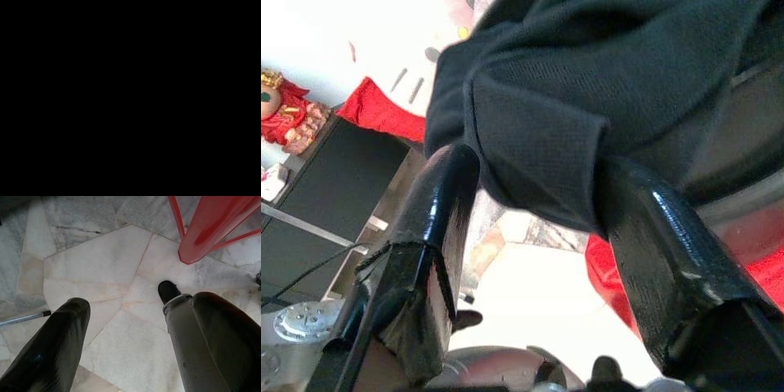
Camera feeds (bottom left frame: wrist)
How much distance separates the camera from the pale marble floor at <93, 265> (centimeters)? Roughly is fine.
67 centimeters
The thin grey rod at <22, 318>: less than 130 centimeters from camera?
Yes
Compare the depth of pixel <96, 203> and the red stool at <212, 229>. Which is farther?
Pixel <96, 203>
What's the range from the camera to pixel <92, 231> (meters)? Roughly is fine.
0.65 meters
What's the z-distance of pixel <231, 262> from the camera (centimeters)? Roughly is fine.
58 centimeters
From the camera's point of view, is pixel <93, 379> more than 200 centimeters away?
No
